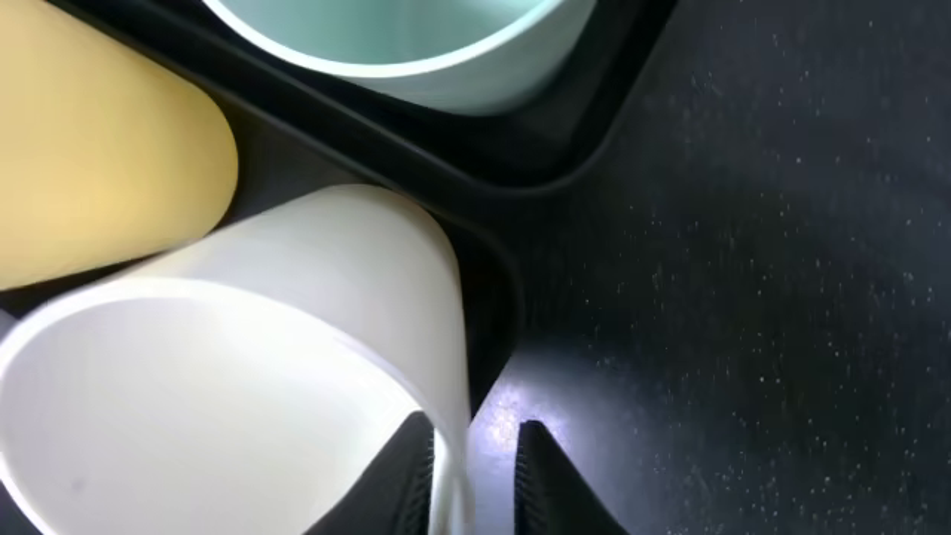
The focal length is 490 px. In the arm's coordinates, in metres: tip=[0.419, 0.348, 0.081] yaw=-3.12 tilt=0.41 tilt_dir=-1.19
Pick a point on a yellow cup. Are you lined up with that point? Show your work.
Yellow cup: at (121, 155)
Going straight down, the gripper lands at: (505, 358)
Gap right in the image ≈ -0.091 m
Gap up in the image ≈ 0.059 m
Image right, in the arm's axes = (cos(yaw), sin(yaw)) = (cos(-3.12), sin(-3.12)) = (-1.000, -0.022)
Image up, in the arm's axes = (-sin(yaw), cos(yaw)) = (0.022, -1.000)
Move = gap right * image right + gap up * image up = -0.091 * (-1.000, -0.022) + 0.059 * (0.022, -1.000) = (0.092, -0.057) m
New position = tip + move = (0.419, 0.348) + (0.092, -0.057) = (0.511, 0.291) m
Length of the move = sqrt(0.092^2 + (-0.057)^2) = 0.108 m
Lined up (within 0.02 m)? 0.108 >= 0.02, so no
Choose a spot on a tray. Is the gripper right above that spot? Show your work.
Tray: at (520, 149)
Going straight down, the gripper lands at: (505, 358)
Gap right in the image ≈ 0.002 m
Gap up in the image ≈ 0.067 m
Image right, in the arm's axes = (cos(yaw), sin(yaw)) = (cos(-3.12), sin(-3.12)) = (-1.000, -0.022)
Image up, in the arm's axes = (-sin(yaw), cos(yaw)) = (0.022, -1.000)
Move = gap right * image right + gap up * image up = 0.002 * (-1.000, -0.022) + 0.067 * (0.022, -1.000) = (-0.001, -0.067) m
New position = tip + move = (0.419, 0.348) + (-0.001, -0.067) = (0.418, 0.281) m
Length of the move = sqrt((-0.001)^2 + (-0.067)^2) = 0.067 m
Lined up (within 0.02 m)? 0.067 >= 0.02, so no
